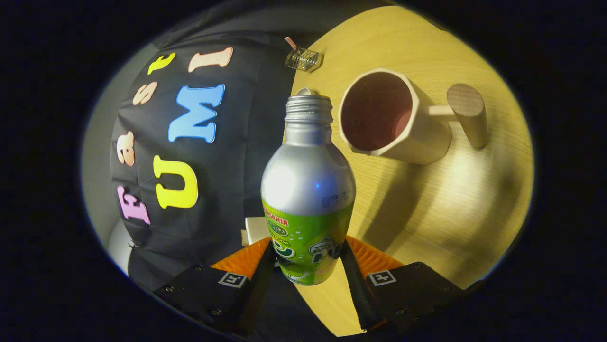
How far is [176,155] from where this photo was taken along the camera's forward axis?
1.819 feet

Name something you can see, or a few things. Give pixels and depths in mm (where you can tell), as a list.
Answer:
- uncapped bottle (308, 180): 78 mm
- cup (384, 118)

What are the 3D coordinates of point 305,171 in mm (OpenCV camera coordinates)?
(-2, -3, 79)

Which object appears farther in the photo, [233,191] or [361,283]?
[233,191]

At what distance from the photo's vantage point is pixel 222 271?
0.068 meters

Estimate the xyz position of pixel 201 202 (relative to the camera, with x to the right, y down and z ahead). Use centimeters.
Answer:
(-55.4, 14.7, 65.5)

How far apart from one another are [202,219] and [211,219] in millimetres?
59

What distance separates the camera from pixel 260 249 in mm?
115

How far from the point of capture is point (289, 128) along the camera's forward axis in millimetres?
85

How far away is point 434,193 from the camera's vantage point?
0.425 ft

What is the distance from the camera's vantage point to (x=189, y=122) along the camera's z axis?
544 millimetres

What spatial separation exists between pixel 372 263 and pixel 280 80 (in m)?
0.867

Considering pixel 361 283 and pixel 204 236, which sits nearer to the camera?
pixel 361 283

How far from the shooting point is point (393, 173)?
0.182m

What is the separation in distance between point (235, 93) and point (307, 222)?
78.8 cm

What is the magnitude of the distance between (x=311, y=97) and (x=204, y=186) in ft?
2.557

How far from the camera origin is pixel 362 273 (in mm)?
77

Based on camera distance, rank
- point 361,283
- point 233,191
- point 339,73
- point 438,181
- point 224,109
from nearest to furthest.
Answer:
point 361,283, point 438,181, point 339,73, point 224,109, point 233,191
